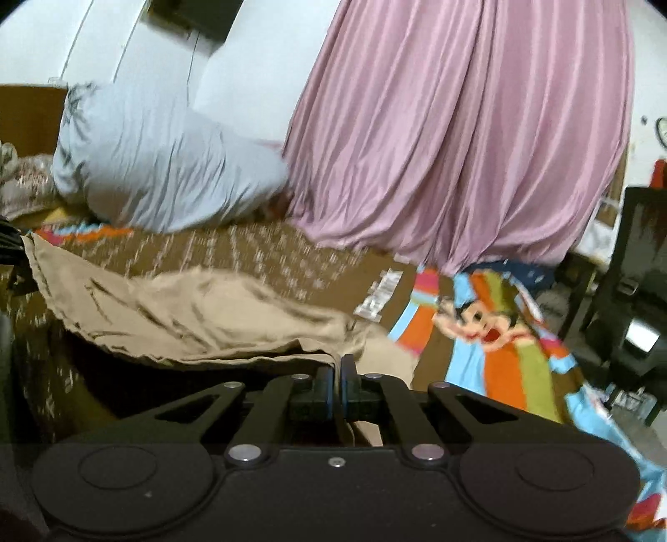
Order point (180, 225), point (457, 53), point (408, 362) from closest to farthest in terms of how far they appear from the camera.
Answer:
point (408, 362)
point (180, 225)
point (457, 53)

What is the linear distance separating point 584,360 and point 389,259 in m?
0.862

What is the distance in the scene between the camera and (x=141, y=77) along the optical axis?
118.6 cm

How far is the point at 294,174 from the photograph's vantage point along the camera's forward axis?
60.94 inches

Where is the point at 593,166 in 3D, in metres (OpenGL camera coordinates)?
(1.356, 0.639, -1.140)

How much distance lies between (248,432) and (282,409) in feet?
0.047

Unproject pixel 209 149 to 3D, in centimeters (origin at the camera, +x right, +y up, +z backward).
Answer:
(-48.4, 51.9, -102.0)

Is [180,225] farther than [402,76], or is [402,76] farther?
[402,76]

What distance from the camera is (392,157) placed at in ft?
4.121

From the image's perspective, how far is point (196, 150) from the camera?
3.151ft

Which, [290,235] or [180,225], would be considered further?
[290,235]

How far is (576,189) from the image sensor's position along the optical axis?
1.231m

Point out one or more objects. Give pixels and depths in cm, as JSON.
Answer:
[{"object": "striped cartoon-monkey panel", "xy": [480, 325], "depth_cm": 82.0}]

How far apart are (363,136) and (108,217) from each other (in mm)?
1114

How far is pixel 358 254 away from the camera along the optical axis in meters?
1.196

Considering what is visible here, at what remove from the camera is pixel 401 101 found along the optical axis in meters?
1.214

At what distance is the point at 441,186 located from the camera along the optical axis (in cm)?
134.5

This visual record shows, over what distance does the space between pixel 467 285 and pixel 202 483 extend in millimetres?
1198
